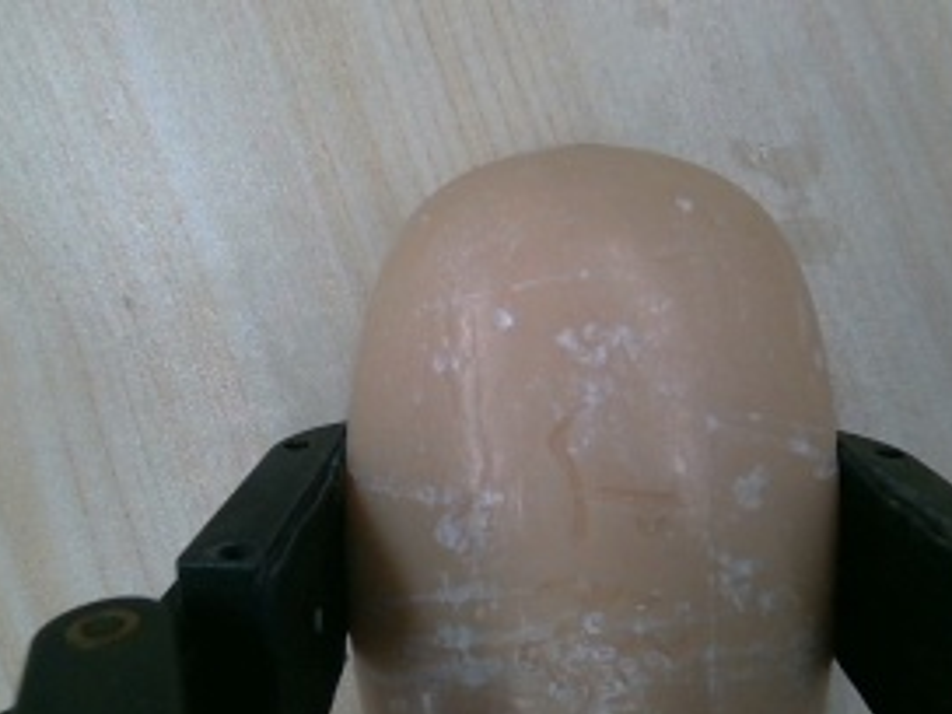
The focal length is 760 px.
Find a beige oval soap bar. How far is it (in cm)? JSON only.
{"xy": [593, 463], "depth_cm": 7.0}
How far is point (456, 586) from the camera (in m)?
0.071
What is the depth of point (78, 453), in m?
0.109
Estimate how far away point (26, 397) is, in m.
0.108
